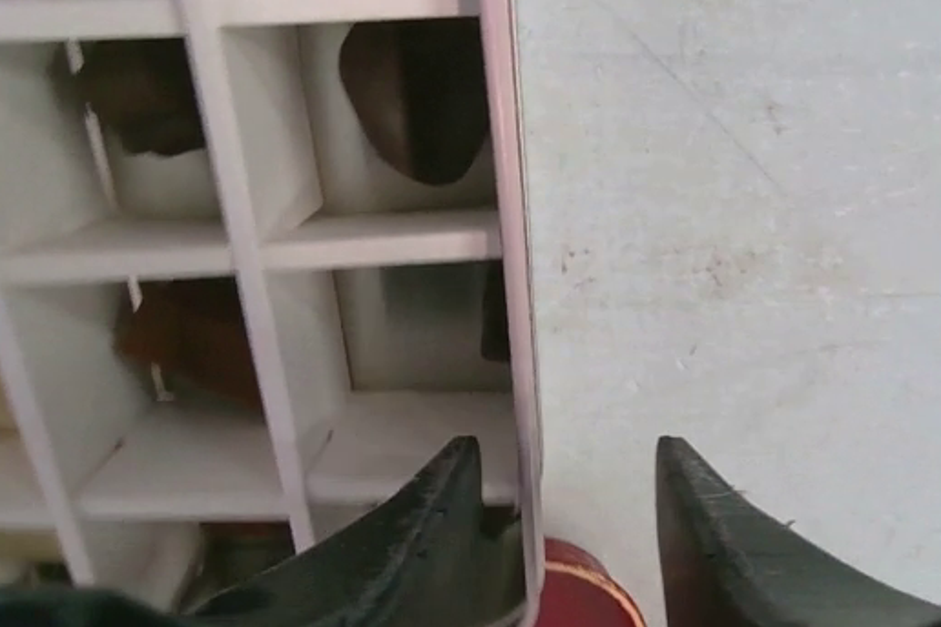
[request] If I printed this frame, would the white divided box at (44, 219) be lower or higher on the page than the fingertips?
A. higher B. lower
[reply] A
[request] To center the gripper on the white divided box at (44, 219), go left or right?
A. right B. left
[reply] B
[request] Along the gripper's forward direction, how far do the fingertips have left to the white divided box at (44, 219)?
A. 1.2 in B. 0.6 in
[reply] A
